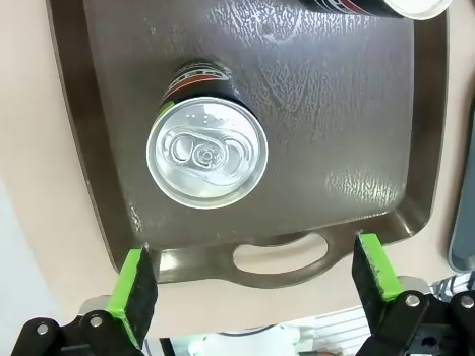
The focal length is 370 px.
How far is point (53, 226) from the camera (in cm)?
30.0
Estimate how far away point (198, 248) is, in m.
0.32
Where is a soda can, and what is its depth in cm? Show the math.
Location: (206, 143)
Edges: (149, 169), (250, 110)
Size in the image = √((250 − 149)² + (169 − 110)²) = 117 px
Actual size ≈ 4.9 cm
Distance = focal length × actual size / size in the image = 370 × 4.9 / 117 = 15.5 cm
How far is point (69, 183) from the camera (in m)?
0.29
